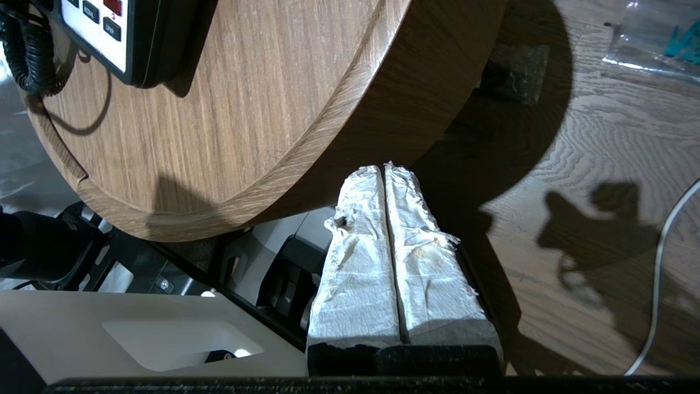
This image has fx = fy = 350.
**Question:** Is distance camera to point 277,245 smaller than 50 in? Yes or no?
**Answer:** Yes.

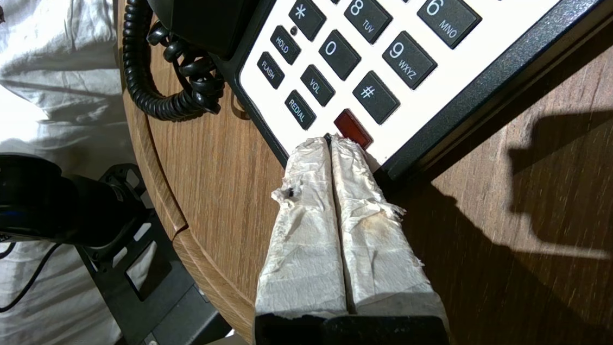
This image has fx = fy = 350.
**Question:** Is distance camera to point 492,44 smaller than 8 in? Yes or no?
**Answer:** Yes.

